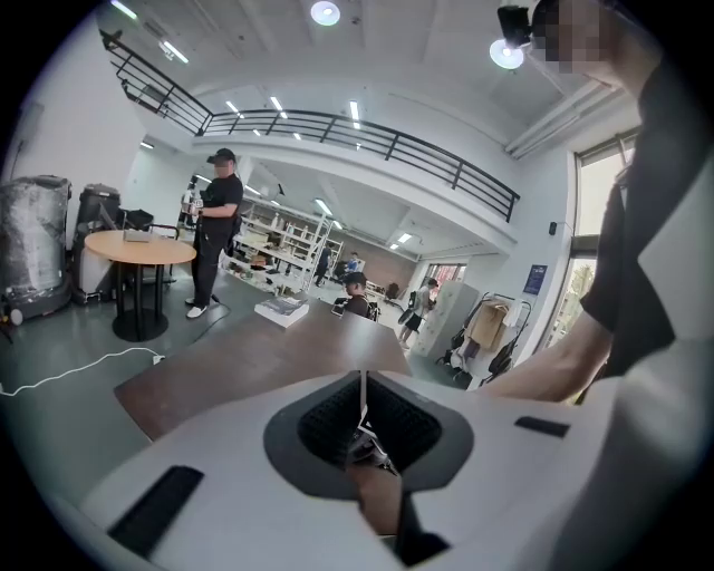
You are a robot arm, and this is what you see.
| pixel (472, 186) camera distance | 2.46 m. |
| pixel (428, 292) → pixel (398, 263) length | 1.61 m. |
| pixel (398, 263) depth | 4.96 m. |
| foreground pick, pixel (478, 368) vs pixel (428, 292) | Pixel (478, 368). |
| range to pixel (422, 361) | 3.01 m. |
